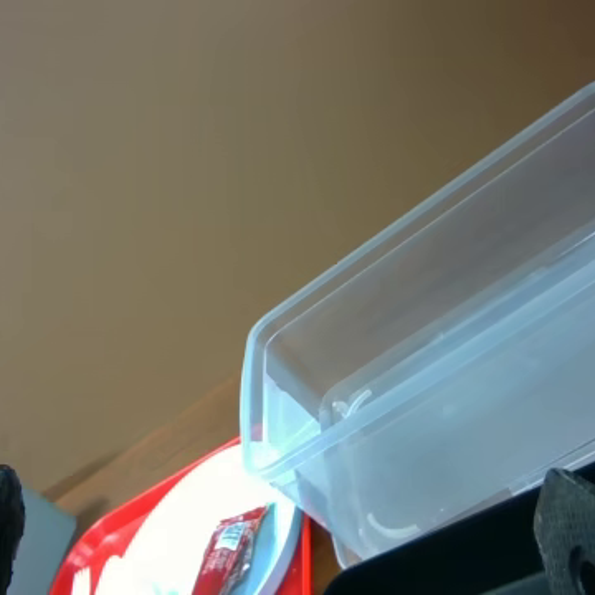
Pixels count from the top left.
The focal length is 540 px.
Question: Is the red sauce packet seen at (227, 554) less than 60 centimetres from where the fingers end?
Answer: yes

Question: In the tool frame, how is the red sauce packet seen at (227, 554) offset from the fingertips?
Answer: left: 3.7 centimetres, then down: 24.6 centimetres, then forward: 19.0 centimetres

